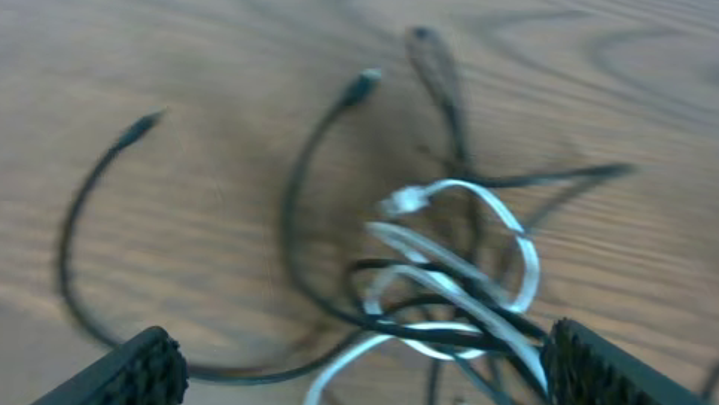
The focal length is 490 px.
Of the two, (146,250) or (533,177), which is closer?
(146,250)

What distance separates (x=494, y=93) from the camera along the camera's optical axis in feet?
1.12

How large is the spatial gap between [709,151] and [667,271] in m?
0.11

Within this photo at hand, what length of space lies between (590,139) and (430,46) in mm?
131

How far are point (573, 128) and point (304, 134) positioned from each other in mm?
190

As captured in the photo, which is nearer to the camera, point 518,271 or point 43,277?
point 43,277

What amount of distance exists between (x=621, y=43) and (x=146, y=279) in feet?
1.25

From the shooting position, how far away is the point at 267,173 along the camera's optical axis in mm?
296

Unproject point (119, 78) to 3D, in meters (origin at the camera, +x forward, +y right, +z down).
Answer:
(0.305, -0.153, -0.080)

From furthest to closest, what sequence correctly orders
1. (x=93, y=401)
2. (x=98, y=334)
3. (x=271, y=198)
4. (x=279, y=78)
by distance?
(x=279, y=78), (x=271, y=198), (x=98, y=334), (x=93, y=401)

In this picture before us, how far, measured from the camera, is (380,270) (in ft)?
0.93

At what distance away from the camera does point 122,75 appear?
306mm

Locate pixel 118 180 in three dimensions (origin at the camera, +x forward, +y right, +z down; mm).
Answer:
(281, -141, -13)

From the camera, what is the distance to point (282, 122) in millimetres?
310

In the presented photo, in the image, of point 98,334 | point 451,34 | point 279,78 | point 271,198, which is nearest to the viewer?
point 98,334

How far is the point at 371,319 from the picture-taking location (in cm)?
27.3

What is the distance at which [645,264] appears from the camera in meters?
0.31

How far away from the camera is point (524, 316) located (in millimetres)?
286

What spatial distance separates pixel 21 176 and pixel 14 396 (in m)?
0.12

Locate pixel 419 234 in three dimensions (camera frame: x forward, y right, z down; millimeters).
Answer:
(295, 36, 19)

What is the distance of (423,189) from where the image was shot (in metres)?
0.31

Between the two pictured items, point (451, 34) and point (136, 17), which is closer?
point (136, 17)

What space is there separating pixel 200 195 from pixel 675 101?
35.1 cm
